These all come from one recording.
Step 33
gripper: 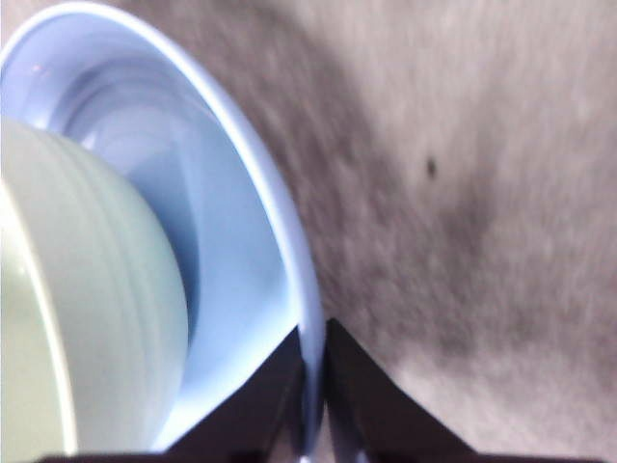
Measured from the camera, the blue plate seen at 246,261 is 0.14 m away.
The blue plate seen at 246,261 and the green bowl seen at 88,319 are 0.05 m apart.
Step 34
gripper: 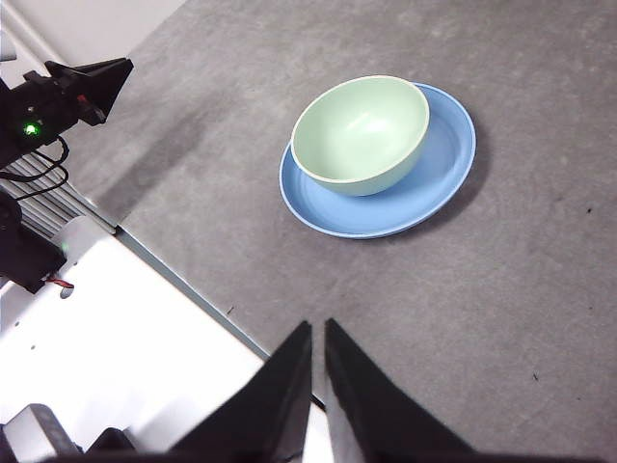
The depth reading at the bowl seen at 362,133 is 0.47 m.
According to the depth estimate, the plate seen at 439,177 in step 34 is 0.41 m from the camera.
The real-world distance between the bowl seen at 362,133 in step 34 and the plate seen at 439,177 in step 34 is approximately 0.10 m.
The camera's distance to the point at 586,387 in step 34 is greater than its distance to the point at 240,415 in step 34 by 0.22 m.
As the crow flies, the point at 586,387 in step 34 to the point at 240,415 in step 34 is 0.30 m.
